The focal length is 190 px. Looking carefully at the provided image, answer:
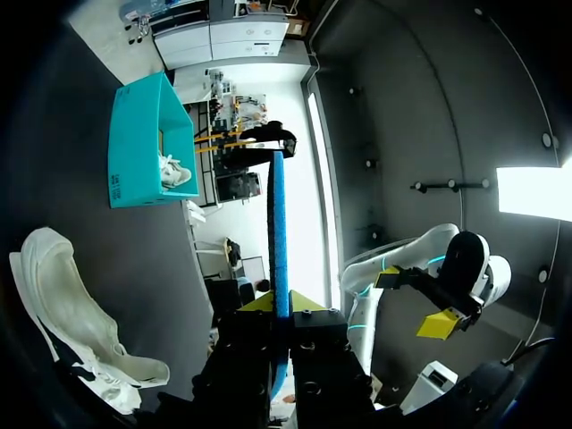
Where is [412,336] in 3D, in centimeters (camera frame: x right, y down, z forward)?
(217.5, 199.1, 218.0)

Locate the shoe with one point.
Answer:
(63, 313)

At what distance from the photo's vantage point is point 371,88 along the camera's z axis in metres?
2.320

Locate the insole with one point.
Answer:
(279,224)

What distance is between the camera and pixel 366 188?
3.188 meters

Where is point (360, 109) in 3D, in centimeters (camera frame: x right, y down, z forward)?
(136.8, -196.3, 277.0)

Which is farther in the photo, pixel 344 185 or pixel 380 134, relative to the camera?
pixel 344 185

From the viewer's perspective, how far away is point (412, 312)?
226.9cm

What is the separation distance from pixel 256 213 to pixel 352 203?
1692mm

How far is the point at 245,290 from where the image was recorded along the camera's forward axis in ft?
6.322

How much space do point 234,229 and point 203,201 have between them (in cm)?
71.3

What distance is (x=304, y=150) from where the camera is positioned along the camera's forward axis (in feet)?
10.920

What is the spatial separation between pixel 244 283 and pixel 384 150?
277.6cm

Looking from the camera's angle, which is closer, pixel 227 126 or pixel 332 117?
pixel 227 126

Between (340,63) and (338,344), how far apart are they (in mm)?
4068

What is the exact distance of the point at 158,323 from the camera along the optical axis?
0.365 meters

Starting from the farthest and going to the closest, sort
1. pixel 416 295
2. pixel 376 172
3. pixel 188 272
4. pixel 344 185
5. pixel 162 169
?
pixel 344 185 → pixel 376 172 → pixel 416 295 → pixel 188 272 → pixel 162 169

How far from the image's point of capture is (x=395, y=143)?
2.268 meters

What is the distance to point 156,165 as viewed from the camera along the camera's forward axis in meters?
0.290
